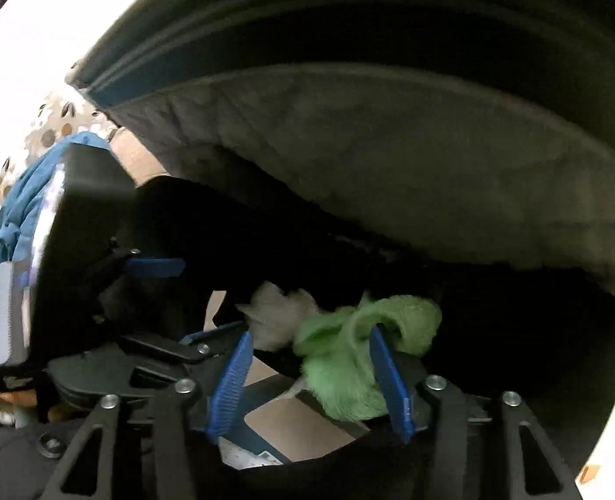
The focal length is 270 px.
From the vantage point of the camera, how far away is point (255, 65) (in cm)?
10.8

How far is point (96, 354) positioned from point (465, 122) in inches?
6.97

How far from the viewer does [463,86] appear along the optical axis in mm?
71

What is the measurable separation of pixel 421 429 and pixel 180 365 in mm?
92

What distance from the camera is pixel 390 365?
87 millimetres

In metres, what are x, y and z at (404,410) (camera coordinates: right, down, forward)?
(0.028, 0.046, 0.064)

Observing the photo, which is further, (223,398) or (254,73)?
(254,73)

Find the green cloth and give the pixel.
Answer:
[353,356]

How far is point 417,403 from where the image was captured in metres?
0.065

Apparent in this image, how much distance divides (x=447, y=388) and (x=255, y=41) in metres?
0.150

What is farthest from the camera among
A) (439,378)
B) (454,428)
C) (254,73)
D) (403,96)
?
(254,73)

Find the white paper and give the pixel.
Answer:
(276, 318)

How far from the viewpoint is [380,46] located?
0.236 feet

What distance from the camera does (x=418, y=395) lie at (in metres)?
0.068

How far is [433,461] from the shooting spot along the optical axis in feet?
0.136

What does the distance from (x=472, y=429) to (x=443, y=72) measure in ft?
0.384

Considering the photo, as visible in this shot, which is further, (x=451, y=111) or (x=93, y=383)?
(x=451, y=111)

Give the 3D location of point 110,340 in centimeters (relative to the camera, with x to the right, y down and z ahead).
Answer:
(-8.5, 3.7, 8.8)

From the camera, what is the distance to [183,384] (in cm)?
6.7
